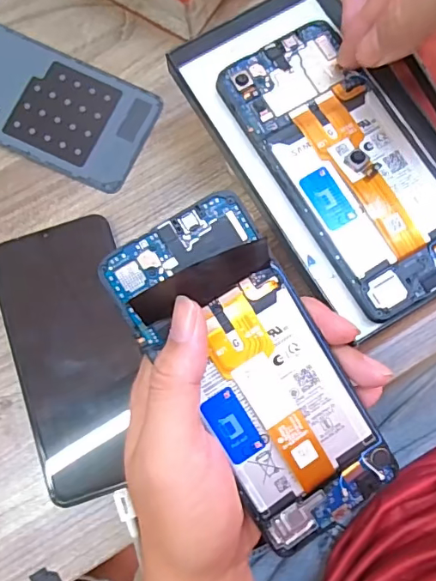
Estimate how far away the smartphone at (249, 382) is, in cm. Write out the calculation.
Opposite edges: (156, 225), (339, 524)
Real size parallel to the image plane ≈ 15.9 cm
Size in the image = sqrt((339 - 156)^2 + (524 - 225)^2) = 351 px
Focal length ≈ 490 px
Depth = focal length * real size / size in the image = 490 * 15.9 / 351 = 22.2 cm
